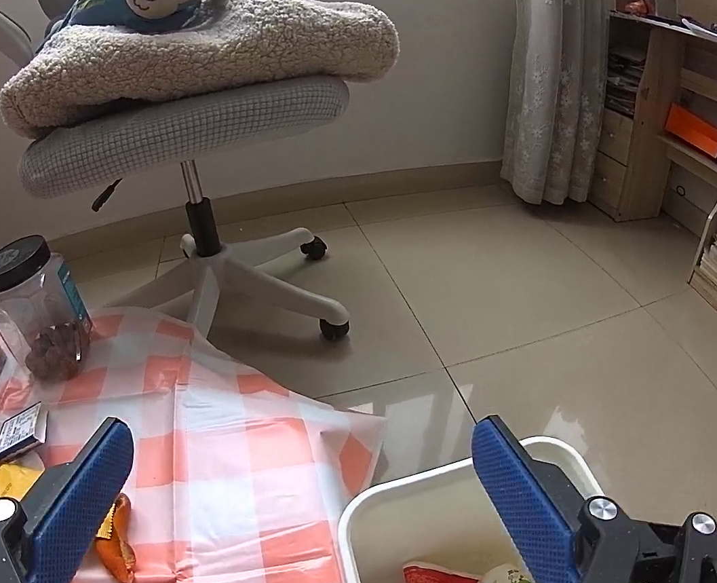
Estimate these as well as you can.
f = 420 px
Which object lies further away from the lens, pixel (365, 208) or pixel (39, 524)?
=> pixel (365, 208)
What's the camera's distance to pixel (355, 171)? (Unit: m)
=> 1.3 metres
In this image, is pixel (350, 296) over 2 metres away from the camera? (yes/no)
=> no
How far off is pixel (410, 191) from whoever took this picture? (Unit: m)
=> 1.4 metres
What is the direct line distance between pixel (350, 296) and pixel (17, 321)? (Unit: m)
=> 0.7 metres
